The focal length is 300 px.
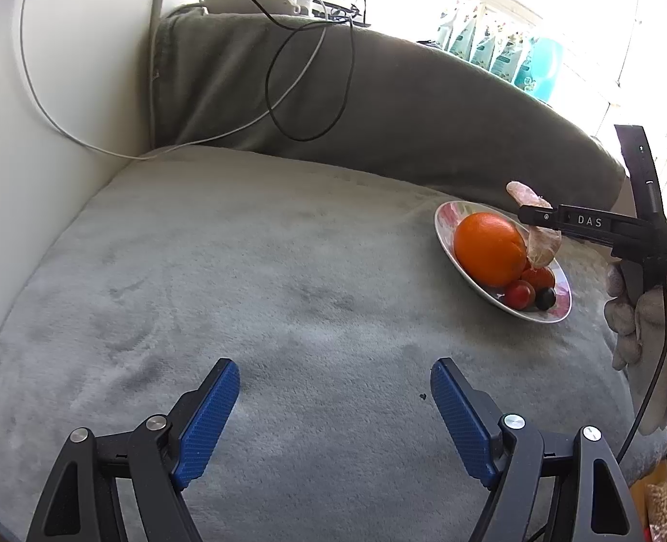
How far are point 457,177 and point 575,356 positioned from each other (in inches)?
11.72

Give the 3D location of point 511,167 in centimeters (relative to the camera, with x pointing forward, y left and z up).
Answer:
(37.9, -27.5, 16.3)

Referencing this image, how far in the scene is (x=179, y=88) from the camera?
0.971 ft

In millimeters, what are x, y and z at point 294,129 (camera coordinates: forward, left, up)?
(359, 52, 187)

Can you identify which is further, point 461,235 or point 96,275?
point 461,235

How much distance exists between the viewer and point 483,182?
404 mm

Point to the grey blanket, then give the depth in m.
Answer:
[244, 276], 0.215 m

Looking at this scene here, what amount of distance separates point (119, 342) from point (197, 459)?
131 millimetres

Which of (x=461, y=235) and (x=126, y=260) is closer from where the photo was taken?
(x=126, y=260)

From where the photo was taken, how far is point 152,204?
0.826 ft

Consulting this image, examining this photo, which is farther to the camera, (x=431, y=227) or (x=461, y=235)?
(x=431, y=227)

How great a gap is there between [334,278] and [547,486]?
0.238 m

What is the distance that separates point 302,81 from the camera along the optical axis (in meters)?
0.312

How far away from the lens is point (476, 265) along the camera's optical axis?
0.237 metres

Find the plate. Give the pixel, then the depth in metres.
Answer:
(446, 247), 0.246 metres

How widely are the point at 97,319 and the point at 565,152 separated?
616 mm

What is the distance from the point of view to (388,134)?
1.194 ft

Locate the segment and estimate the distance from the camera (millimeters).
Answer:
[540,248], 222 millimeters

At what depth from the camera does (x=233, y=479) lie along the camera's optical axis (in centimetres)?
11.4

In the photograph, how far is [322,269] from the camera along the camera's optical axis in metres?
0.238

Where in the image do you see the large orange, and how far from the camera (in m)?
[488, 248], 0.225 m
